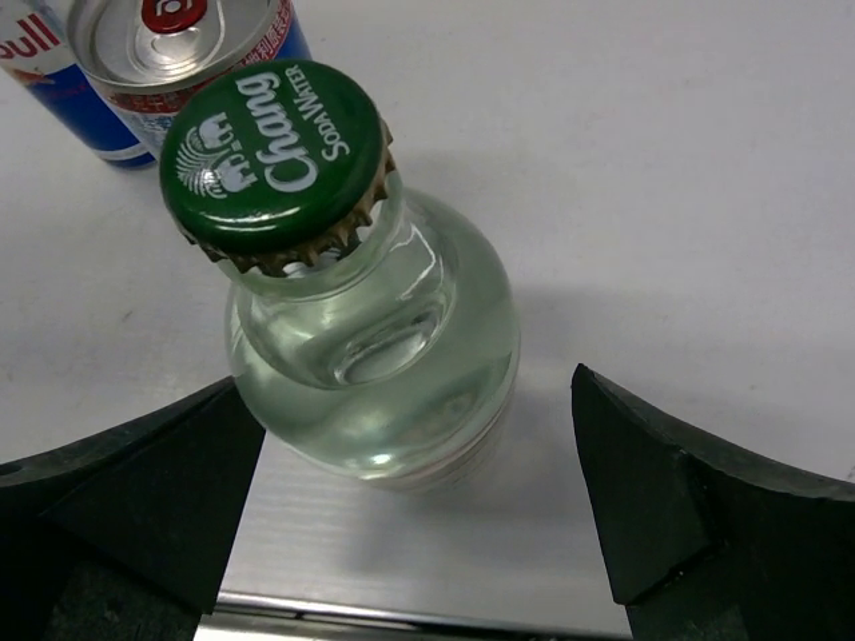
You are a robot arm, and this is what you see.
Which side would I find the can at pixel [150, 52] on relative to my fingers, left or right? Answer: Should be left.
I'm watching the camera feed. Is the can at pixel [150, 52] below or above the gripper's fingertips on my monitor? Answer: The can at pixel [150, 52] appears above the gripper's fingertips in the picture.
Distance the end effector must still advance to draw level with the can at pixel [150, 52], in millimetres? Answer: About 40 millimetres along the axis.
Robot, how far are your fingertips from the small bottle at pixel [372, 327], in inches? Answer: Around 2.9 inches, I'd say.
